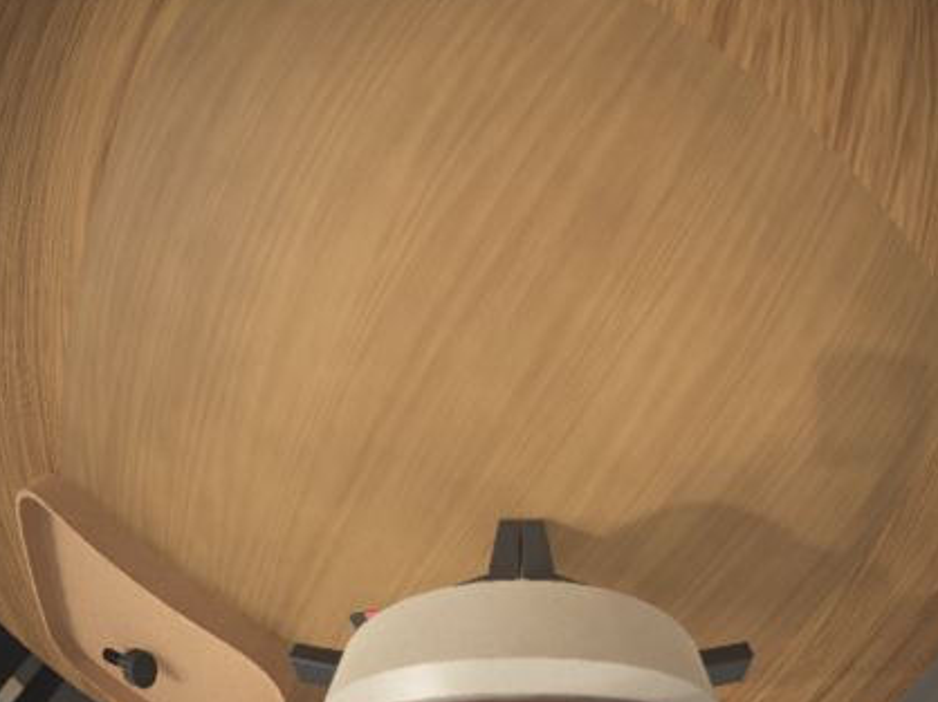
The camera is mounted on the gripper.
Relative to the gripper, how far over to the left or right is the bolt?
21.2 cm to the left
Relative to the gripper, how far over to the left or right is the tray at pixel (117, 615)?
22.6 cm to the left
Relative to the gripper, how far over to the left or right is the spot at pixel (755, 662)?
11.9 cm to the right
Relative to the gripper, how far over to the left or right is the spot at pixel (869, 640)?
21.6 cm to the right
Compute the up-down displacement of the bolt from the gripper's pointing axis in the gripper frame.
10.2 cm down
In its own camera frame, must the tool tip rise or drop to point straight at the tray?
Down
